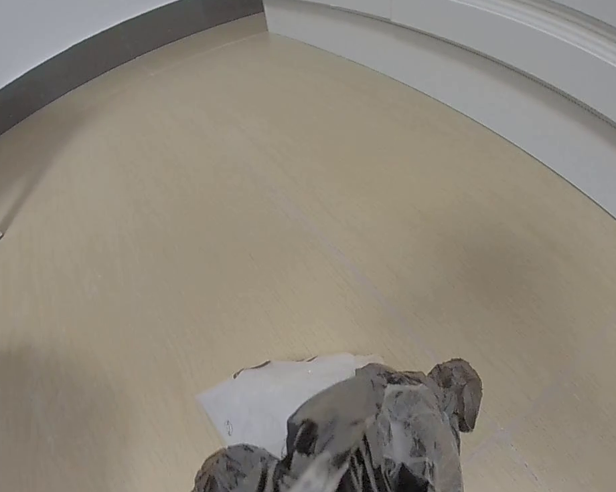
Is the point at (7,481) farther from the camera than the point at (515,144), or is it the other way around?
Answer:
point at (515,144)
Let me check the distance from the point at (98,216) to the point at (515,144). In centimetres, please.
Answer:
47.1
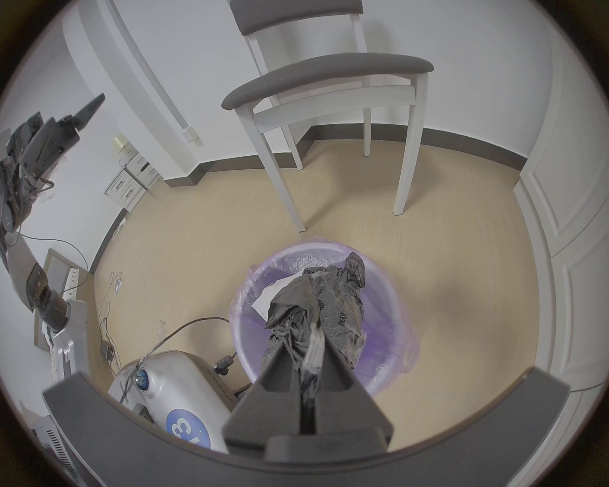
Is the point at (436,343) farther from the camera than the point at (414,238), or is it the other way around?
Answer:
point at (414,238)
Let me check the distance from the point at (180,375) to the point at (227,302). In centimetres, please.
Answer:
32.0
